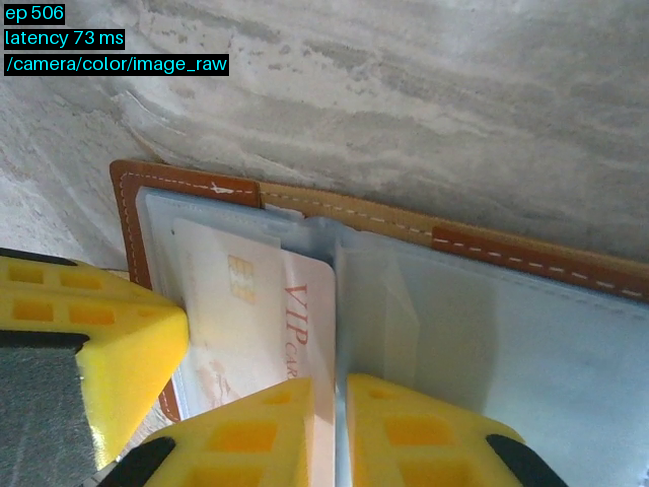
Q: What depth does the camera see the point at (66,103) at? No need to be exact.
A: 0.13 metres.
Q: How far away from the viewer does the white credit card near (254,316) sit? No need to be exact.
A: 0.10 metres.
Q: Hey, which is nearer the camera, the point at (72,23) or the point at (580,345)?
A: The point at (580,345).
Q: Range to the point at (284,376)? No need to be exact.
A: 0.10 metres.
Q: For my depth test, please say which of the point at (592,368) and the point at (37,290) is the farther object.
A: The point at (37,290).
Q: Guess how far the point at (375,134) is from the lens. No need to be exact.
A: 0.08 metres.
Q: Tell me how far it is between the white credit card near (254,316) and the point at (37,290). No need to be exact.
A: 0.05 metres.
